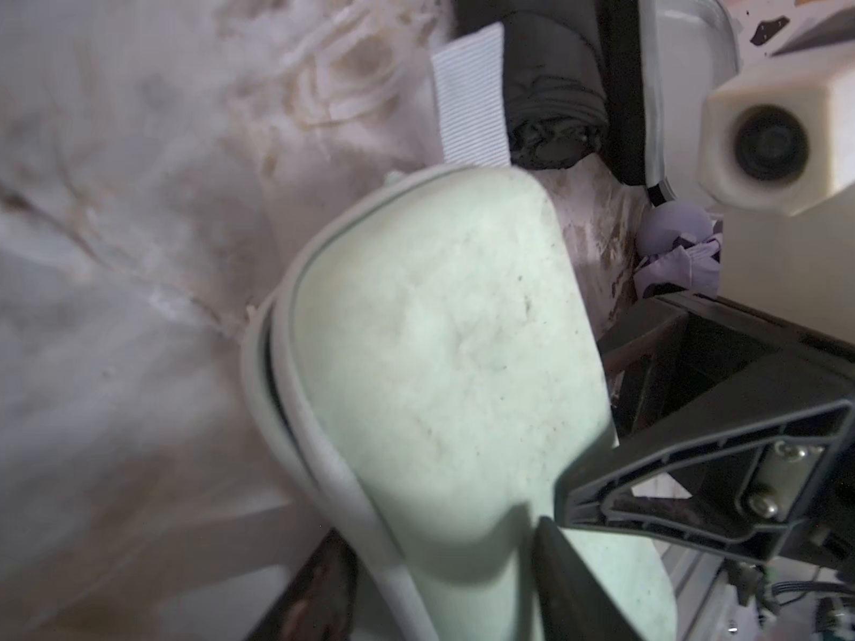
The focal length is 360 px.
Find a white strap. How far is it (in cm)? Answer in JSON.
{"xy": [470, 100], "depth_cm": 12.1}
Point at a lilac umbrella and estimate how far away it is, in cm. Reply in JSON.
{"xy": [675, 250], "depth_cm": 19.9}
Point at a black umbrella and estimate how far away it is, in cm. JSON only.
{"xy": [553, 83], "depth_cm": 12.6}
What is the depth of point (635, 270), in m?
0.233
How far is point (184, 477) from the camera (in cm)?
7.5
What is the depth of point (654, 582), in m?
0.129
